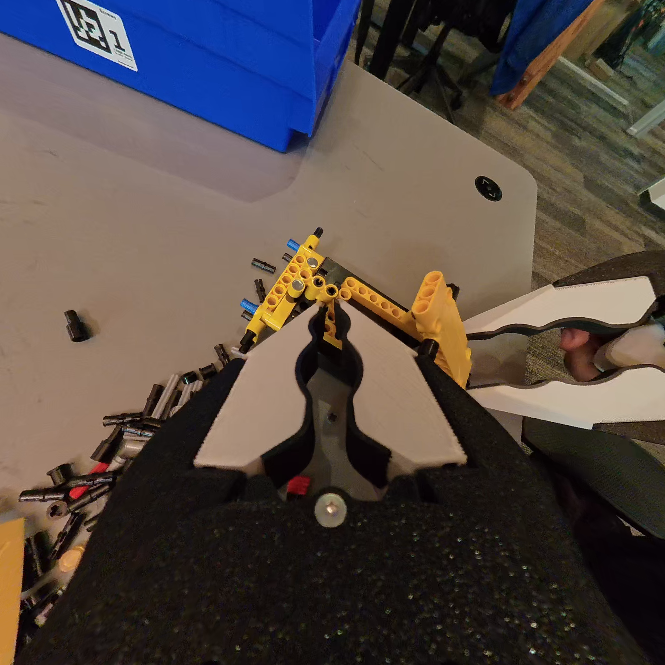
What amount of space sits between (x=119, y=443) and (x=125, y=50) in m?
0.253

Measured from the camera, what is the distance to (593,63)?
2.867 m

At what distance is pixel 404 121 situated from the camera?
30.3 centimetres

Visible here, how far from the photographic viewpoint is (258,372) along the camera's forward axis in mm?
89

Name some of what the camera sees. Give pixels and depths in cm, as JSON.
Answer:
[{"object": "toy model", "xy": [360, 298], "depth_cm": 15.9}, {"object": "grey table", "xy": [144, 251], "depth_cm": 17.3}]

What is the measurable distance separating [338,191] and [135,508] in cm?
24.5

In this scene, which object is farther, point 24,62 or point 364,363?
point 24,62

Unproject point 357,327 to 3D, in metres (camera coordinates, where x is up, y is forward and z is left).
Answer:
(0.002, 0.112, -0.010)

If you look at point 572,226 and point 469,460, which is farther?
point 572,226

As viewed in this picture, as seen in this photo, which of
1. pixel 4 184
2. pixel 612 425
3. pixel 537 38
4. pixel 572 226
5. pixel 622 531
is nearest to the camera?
pixel 612 425

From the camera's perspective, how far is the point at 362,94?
0.982 feet

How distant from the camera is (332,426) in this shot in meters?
0.168

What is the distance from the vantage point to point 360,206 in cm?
24.0

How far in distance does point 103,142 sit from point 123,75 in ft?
0.197

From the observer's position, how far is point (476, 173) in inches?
12.13

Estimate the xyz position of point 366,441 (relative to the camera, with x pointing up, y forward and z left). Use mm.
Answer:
(-27, 69, -8)

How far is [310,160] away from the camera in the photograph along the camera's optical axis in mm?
242

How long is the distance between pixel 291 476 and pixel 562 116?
3.404 m
